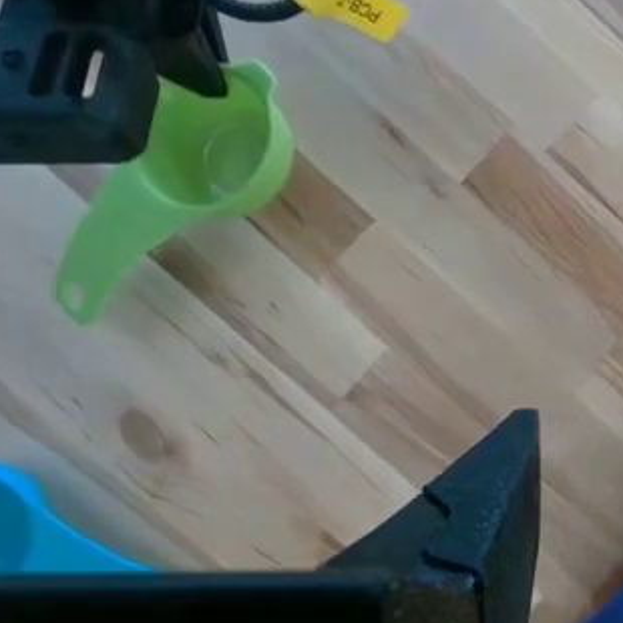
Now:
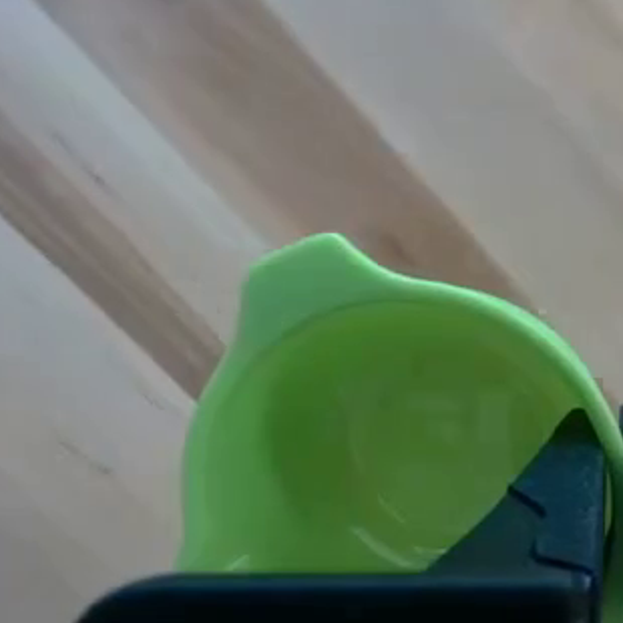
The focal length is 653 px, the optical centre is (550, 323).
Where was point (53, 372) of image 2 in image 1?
[41, 220]
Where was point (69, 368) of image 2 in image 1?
[50, 217]
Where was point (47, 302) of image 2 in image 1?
[37, 182]
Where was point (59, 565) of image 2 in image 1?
[46, 330]
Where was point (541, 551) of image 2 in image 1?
on the gripper
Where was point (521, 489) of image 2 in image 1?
on the gripper
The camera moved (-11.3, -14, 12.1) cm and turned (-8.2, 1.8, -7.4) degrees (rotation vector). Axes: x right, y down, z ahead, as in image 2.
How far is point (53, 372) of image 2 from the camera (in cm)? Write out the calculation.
Match in image 1: (41, 220)
Lens distortion: too large to triangulate
Depth by eye: about 17.4 cm
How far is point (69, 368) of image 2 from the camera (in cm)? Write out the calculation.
Match in image 1: (50, 217)
Lens distortion: too large to triangulate
Depth by eye: about 17.5 cm
